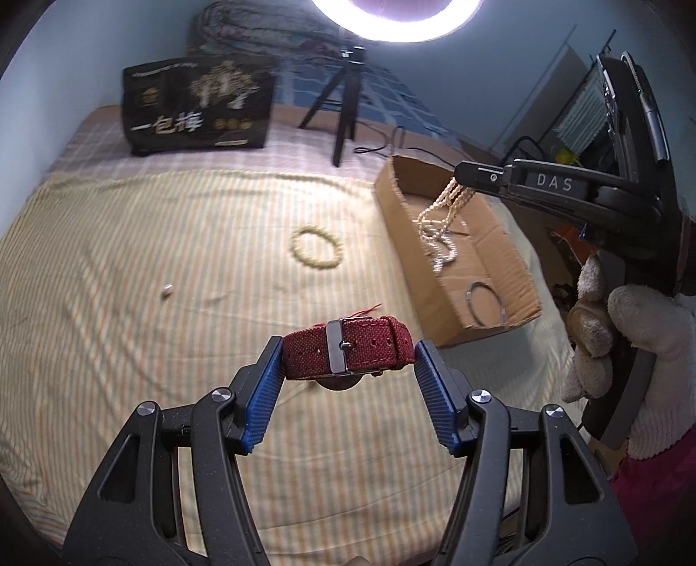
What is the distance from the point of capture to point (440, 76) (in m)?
1.36

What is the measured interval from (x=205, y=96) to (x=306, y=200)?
21.9 cm

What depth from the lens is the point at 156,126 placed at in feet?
0.88

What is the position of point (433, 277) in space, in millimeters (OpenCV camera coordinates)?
(81, 3, 249)

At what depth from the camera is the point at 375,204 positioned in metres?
0.37

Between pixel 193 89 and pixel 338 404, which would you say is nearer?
pixel 338 404

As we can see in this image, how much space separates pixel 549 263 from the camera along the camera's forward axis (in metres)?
1.24

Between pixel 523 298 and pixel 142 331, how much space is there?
17.48 inches

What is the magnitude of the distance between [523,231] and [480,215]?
122.9cm

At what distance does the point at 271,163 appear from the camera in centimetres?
36.0

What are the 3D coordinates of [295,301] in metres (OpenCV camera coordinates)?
(-0.051, 0.026, 0.254)

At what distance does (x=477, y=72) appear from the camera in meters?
1.31

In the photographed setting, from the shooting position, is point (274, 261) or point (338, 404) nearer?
point (338, 404)

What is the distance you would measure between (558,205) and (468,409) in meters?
0.09

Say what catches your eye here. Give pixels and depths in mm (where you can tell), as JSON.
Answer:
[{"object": "metal bangle", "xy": [486, 303]}, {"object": "striped cloth", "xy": [131, 270], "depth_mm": 205}, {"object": "open cardboard box", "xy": [398, 218], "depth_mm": 308}, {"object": "pale bead bracelet", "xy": [316, 250]}, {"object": "single pearl", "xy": [166, 291], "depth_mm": 210}, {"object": "red fabric watch", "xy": [348, 352], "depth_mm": 96}]

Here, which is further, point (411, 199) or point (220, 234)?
point (411, 199)

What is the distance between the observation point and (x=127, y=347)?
0.17m

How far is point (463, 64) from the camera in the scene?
126.7 cm
